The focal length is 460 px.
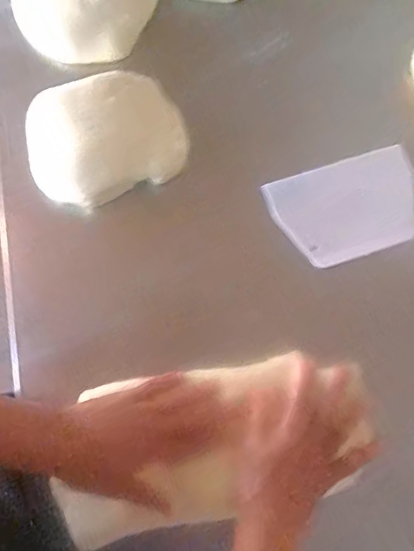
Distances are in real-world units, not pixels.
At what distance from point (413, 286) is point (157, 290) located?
15.65 inches

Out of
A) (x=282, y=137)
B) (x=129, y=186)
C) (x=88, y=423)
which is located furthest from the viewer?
(x=282, y=137)

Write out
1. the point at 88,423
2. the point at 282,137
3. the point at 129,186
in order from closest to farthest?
the point at 88,423
the point at 129,186
the point at 282,137

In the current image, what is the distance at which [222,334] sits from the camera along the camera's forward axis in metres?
0.667

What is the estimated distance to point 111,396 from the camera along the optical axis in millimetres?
480

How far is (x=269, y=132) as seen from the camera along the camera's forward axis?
61.5 centimetres

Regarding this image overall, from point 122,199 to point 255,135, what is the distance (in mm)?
198

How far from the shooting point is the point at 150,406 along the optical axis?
1.615ft

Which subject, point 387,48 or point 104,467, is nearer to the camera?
point 104,467

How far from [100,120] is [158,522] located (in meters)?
0.442

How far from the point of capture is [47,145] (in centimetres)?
53.2

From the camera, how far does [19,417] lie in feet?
1.391

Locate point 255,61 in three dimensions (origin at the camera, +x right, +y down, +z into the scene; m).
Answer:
(0.066, -0.291, 0.612)

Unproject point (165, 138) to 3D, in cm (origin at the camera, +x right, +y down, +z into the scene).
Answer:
(-4.9, -16.5, 55.1)

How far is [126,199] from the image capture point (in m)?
0.592

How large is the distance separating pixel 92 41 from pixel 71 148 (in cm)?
16.8

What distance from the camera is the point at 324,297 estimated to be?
0.698m

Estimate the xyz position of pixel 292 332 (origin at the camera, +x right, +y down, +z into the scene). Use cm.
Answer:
(12.8, 8.5, 69.5)

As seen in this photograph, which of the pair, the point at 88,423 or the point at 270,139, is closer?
the point at 88,423

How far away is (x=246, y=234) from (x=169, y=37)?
288 millimetres

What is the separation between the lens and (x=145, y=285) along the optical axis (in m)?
0.619

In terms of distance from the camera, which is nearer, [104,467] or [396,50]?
[104,467]

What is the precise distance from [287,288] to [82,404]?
339mm
